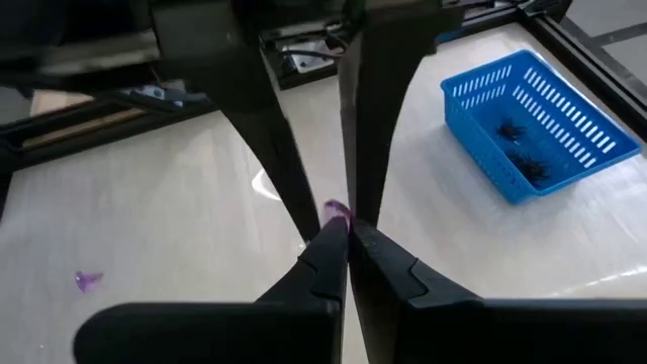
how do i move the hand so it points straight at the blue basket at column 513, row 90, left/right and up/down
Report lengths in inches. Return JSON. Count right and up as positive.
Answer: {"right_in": 8.5, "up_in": 0.8}
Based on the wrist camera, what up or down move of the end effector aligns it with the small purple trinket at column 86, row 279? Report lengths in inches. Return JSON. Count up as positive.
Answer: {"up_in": -6.3}
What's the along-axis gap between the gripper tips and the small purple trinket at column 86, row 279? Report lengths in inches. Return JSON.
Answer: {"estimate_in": 7.3}
